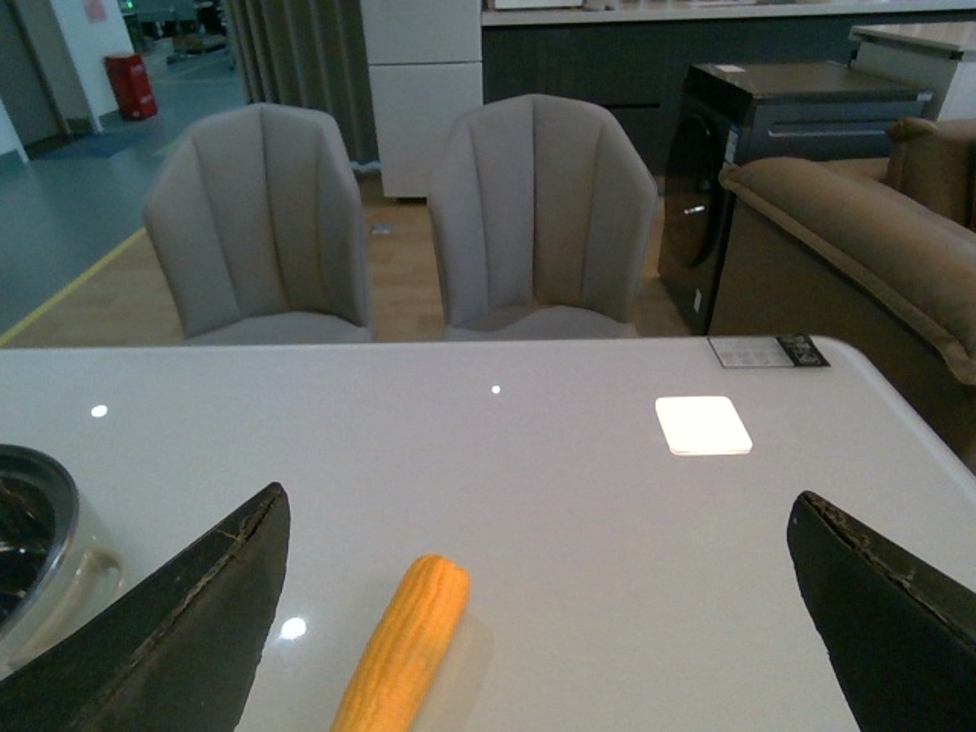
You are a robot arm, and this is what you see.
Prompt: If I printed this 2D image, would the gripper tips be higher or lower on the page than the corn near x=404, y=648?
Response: Higher

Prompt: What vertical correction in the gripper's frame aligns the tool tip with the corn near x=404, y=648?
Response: Down: 27.8 centimeters

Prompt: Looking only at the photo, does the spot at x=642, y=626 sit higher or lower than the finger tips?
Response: Lower

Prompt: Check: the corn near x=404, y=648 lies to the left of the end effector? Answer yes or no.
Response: Yes

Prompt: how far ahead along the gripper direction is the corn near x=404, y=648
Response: 17.1 centimeters

